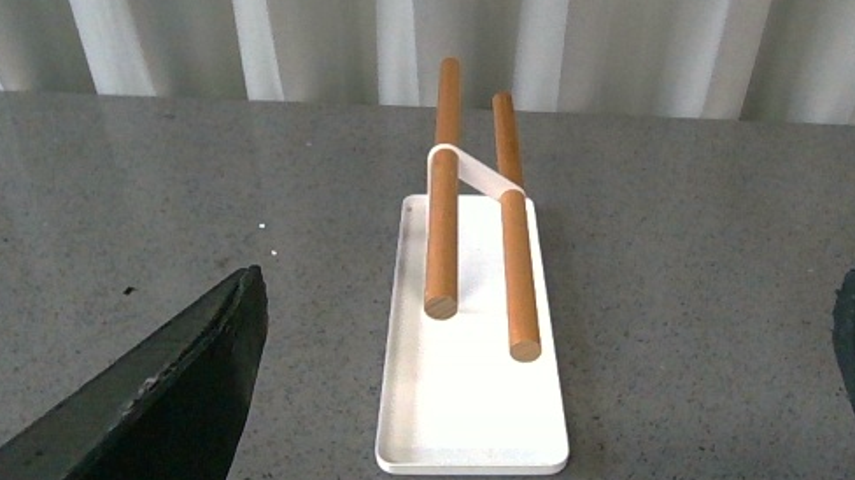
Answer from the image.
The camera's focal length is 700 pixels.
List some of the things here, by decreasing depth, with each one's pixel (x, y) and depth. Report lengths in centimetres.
1. white rectangular tray: [454, 402]; 41.4 cm
2. white strap: [473, 172]; 40.9 cm
3. brown wooden stick: [524, 342]; 31.1 cm
4. brown wooden stick: [440, 286]; 31.1 cm

